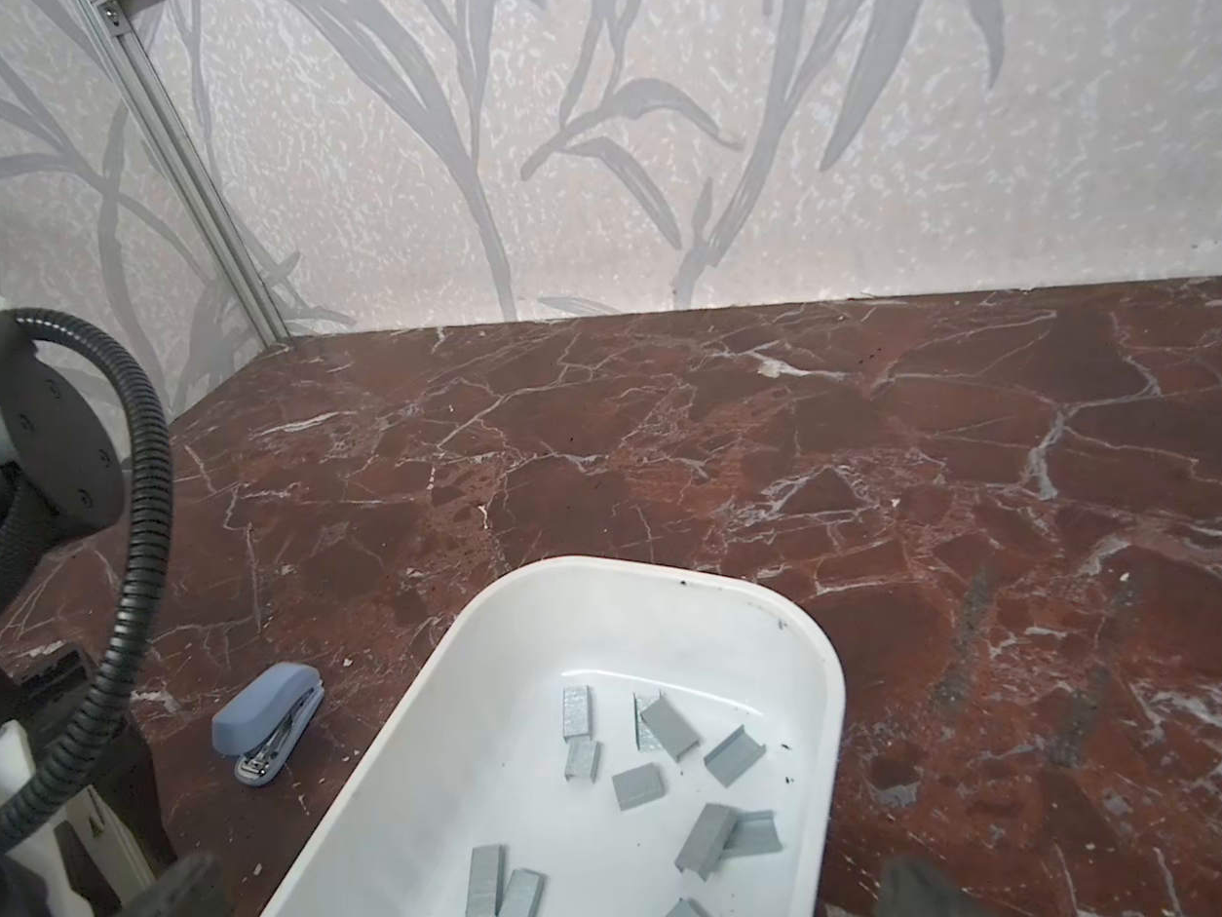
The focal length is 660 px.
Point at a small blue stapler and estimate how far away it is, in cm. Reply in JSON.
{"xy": [257, 729], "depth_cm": 34.1}
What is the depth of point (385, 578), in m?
0.449
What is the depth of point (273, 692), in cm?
35.3
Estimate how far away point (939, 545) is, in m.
0.340
